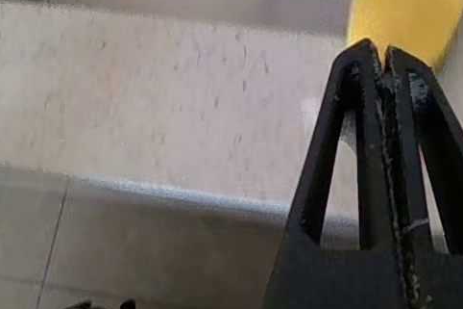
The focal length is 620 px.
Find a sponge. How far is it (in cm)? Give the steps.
Pixel: (410, 6)
Edge pixels: (351, 2), (457, 30)
Apparent size = sqrt((457 - 351)^2 + (30 - 2)^2) = 110 px
True size: about 6.2 cm
Depth = focal length * true size / apparent size = 620 * 6.2 / 110 = 34.9 cm
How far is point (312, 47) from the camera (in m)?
0.359
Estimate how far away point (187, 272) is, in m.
1.157
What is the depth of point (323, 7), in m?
0.591
